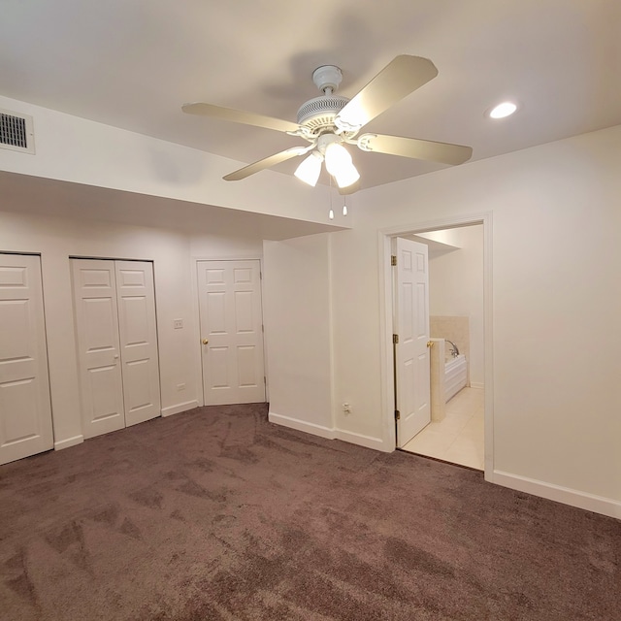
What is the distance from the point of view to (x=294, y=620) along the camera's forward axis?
1530 mm

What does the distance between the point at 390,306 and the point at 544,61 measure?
196 cm

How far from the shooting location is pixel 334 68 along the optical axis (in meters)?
1.42

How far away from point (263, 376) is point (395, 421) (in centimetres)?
209

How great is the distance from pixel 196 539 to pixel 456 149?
8.20ft

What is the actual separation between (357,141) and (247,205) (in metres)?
1.15

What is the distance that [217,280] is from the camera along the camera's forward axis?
4.54 m

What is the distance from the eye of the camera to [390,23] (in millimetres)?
1229

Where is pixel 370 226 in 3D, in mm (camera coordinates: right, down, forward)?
(551, -775, 3129)

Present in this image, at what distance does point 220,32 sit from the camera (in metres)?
1.24

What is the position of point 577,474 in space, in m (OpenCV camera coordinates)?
(1.79, 1.10, 2.28)

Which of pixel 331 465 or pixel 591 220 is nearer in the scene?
pixel 591 220

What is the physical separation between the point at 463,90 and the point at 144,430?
4.16m

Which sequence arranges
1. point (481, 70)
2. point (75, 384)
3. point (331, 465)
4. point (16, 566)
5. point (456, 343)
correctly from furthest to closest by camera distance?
point (456, 343)
point (75, 384)
point (331, 465)
point (16, 566)
point (481, 70)

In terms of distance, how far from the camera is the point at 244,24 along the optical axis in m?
1.21

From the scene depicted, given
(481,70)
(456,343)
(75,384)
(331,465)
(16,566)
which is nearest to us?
(481,70)

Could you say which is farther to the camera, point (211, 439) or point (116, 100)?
point (211, 439)

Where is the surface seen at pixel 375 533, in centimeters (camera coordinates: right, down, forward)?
(40, 136, 207)

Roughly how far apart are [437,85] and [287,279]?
7.86 feet

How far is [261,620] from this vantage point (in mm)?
1534

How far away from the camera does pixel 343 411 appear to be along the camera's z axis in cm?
342

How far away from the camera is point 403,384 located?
127 inches

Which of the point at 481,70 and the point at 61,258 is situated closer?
the point at 481,70
